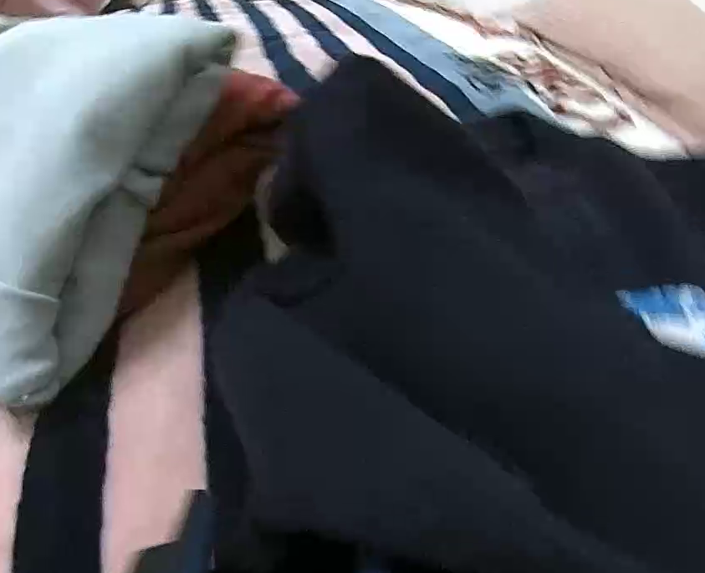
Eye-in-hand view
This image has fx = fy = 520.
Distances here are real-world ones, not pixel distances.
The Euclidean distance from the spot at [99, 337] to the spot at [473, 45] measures 60.0 cm.
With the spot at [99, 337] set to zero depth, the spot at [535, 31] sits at 45.6 cm.
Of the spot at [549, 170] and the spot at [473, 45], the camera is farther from the spot at [473, 45].
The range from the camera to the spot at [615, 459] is 11.5 cm.
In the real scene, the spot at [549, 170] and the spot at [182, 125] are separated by 20.8 cm, point to point.
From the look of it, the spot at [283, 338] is 13.3 cm from the camera.
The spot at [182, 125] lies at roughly 18.9 cm from the camera.
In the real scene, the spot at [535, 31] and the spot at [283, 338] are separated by 68.5 cm, point to point.
